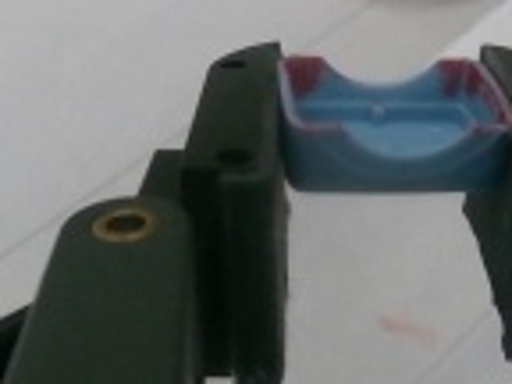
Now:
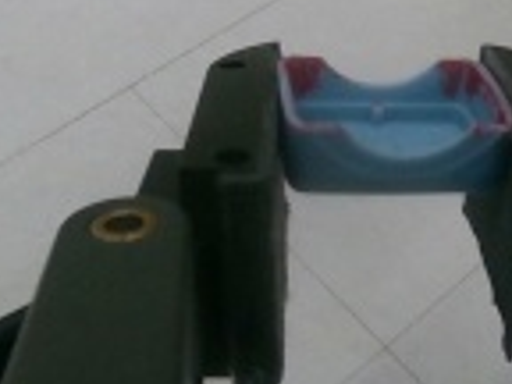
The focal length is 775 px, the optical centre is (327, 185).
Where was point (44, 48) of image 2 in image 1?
out of view
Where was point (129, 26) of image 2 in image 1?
[57, 152]
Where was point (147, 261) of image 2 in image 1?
on the gripper
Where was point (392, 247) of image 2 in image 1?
[315, 383]
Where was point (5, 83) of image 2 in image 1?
out of view
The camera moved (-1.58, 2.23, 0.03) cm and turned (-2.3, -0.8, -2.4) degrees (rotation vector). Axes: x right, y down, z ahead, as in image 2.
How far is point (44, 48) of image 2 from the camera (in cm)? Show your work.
Match in image 1: out of view, so can't triangulate
Estimated depth ≈ 20.1 cm
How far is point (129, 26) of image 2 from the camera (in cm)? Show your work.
Match in image 1: (57, 152)
Lens distortion: small
With the camera's turn undone = (57, 152) rotated by (2.3, 0.8, 2.4) degrees = (71, 110)
Disparity in y = 110 - 26 = 84 px
Pixels from centre = 110 - 185 = -75 px
Depth = (focal length × move down - pixels from centre × move ahead) / disparity = (775 × 2.23 - (-75) × 0.03) / 84 = (1728.25 - (-2.25)) / 84 = 1730.5 / 84 = 20.6 cm
